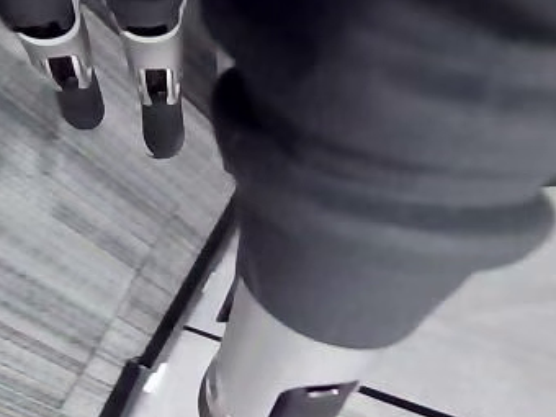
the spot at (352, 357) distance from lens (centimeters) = 8.9
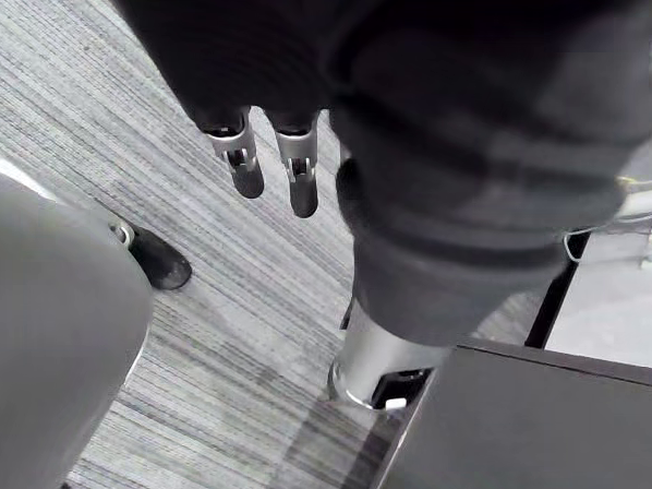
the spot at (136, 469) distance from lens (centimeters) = 53.3
